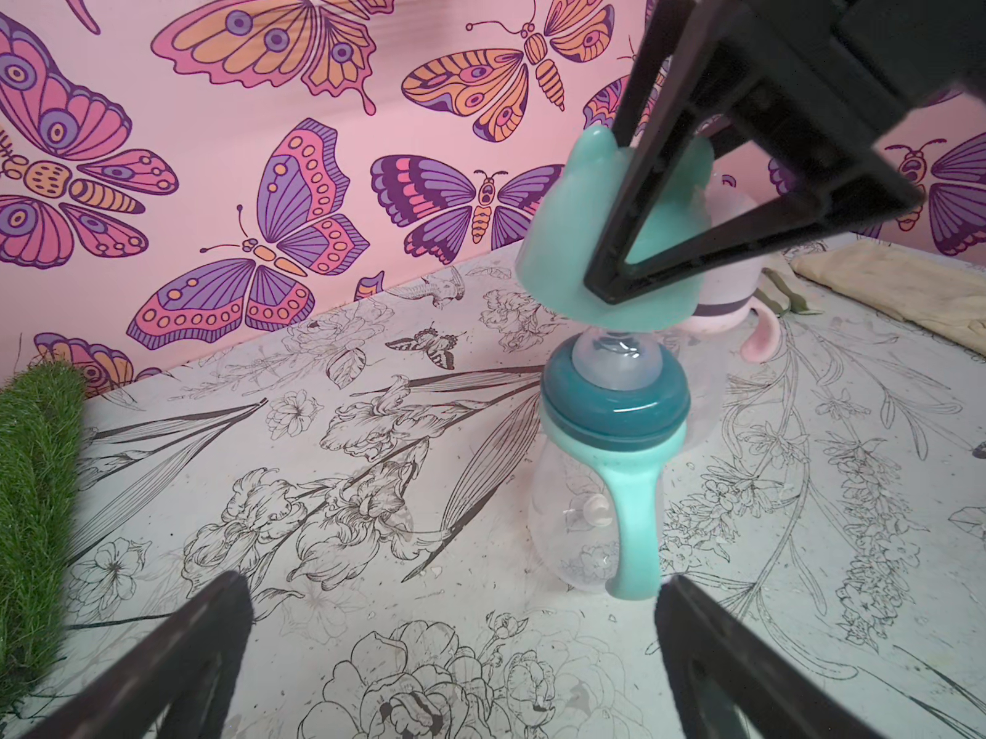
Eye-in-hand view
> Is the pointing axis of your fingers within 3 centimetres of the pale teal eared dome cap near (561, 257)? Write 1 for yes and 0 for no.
0
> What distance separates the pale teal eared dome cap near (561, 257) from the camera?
The pale teal eared dome cap near (561, 257) appears at a camera distance of 15.8 centimetres.
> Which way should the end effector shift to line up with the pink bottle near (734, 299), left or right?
In the photo, the pink bottle near (734, 299) is found to the right of the gripper.
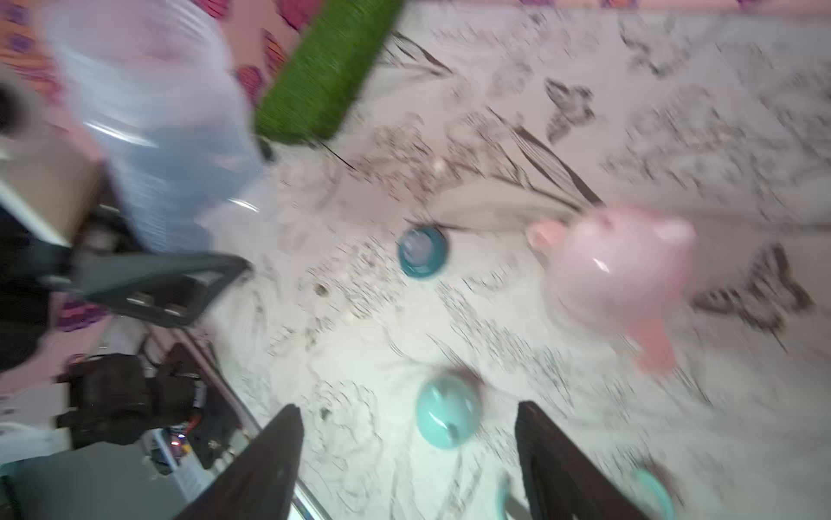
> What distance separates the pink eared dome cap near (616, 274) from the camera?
The pink eared dome cap near (616, 274) appears at a camera distance of 15.3 centimetres.
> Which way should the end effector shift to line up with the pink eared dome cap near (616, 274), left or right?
In the photo, the pink eared dome cap near (616, 274) is found to the right of the gripper.
